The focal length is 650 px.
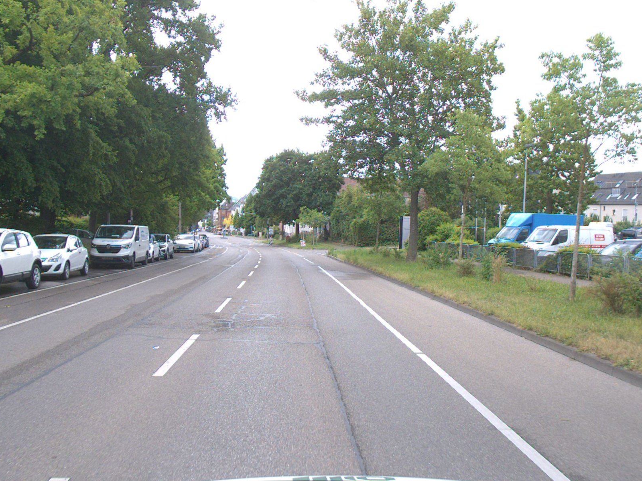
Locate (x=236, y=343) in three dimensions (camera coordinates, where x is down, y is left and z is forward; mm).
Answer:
(1422, 1219, 9333)

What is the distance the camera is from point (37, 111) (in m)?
20.8

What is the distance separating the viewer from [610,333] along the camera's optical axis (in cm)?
944

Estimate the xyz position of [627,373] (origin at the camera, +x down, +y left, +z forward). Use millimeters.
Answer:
(1443, -3484, 7438)

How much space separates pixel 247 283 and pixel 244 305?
265 inches

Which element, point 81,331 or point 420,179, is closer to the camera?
point 81,331

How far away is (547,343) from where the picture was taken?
965cm

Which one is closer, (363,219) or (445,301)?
(445,301)

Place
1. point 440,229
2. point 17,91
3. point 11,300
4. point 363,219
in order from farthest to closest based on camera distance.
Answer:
point 363,219 > point 440,229 > point 17,91 > point 11,300

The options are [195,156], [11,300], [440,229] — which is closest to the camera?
[11,300]

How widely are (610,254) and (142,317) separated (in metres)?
16.9

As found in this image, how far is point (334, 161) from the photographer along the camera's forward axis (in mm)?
31174

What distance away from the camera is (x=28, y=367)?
7471 millimetres

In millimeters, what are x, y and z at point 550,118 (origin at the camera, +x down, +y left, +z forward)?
(-2412, -4782, 13551)

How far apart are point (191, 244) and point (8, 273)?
40235mm

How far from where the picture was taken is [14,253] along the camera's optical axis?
646 inches

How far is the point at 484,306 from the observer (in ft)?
43.5

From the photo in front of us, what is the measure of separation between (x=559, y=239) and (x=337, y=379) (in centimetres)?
2975

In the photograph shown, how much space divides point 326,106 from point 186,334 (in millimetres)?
21248

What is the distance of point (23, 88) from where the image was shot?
2046 centimetres

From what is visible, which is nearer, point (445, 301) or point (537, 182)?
point (445, 301)

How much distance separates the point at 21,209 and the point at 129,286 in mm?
13967

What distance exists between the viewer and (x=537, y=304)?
528 inches
